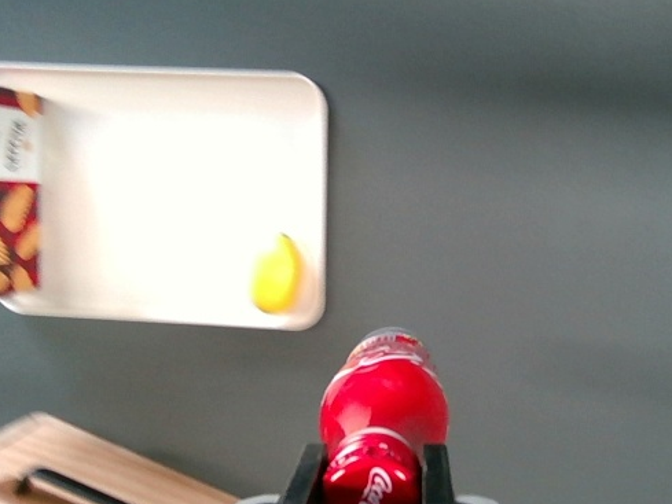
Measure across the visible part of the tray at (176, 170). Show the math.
Actual size ~ 27.2 cm
Edges: (144, 320), (153, 69)
Size in pixels = sqrt((153 - 144)**2 + (320 - 69)**2) = 251 px
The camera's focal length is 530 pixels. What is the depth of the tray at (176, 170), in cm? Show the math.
Depth = focal length * actual size / size in pixels = 530 * 27.2 / 251 = 57.4 cm
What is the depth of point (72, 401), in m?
0.624
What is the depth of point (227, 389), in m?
0.609
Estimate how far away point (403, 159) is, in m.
0.551
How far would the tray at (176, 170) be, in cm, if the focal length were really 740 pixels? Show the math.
Depth = focal length * actual size / size in pixels = 740 * 27.2 / 251 = 80.2 cm
